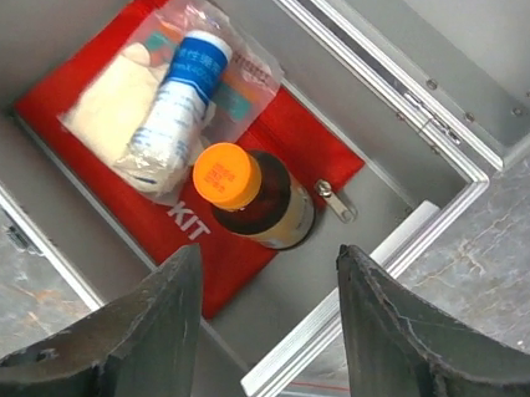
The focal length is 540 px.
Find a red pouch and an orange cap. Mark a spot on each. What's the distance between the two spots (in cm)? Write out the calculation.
Red pouch: at (286, 133), depth: about 34.0 cm
Orange cap: at (228, 174), depth: about 24.4 cm
Gap across the image: about 4.1 cm
Depth gap = 34.0 - 24.4 = 9.6 cm
Total distance = sqrt(gap across the image^2 + depth gap^2) = sqrt(4.1^2 + 9.6^2) = 10.4 cm
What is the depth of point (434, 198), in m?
0.291
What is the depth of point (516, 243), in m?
0.331
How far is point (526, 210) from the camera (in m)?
0.333
